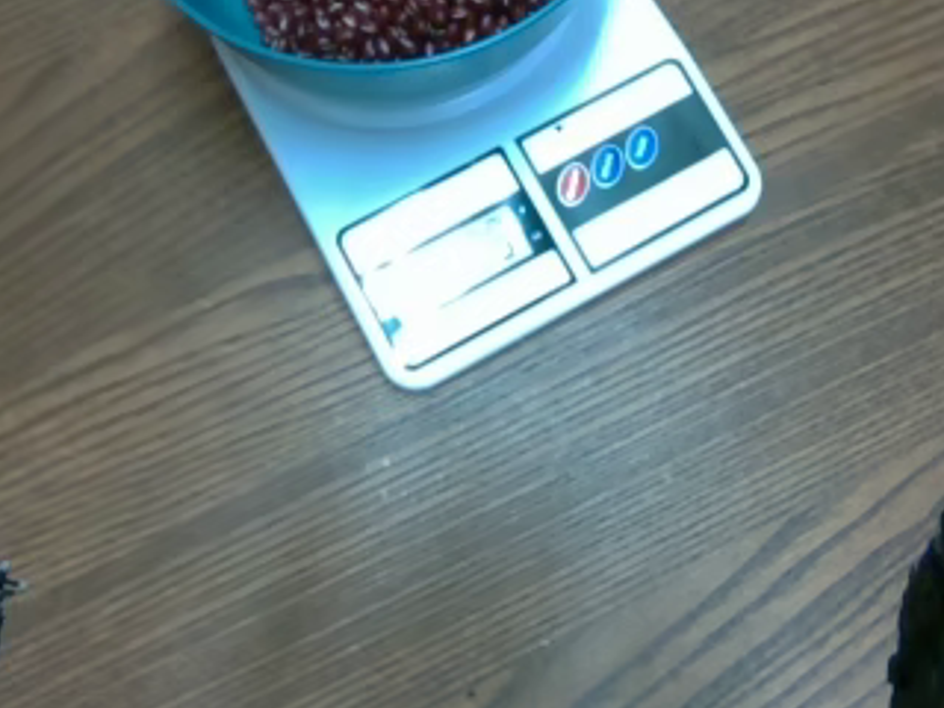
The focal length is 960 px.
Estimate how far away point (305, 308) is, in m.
0.356
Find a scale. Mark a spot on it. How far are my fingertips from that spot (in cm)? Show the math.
Where the fingertips would meet: pixel (455, 577), depth ≈ 9.5 cm
Scale: pixel (497, 196), depth ≈ 34.4 cm
Forward = object depth − fingertip depth = 34.4 − 9.5 = 24.9 cm
Right of the fingertips ≈ 1.2 cm
Down from the fingertips ≈ -4.9 cm
Distance = √(forward² + right² + down²) = √(24.9² + 1.2² + (-4.9)²) = 25.4 cm
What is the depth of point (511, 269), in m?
0.340
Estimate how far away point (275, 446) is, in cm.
34.2
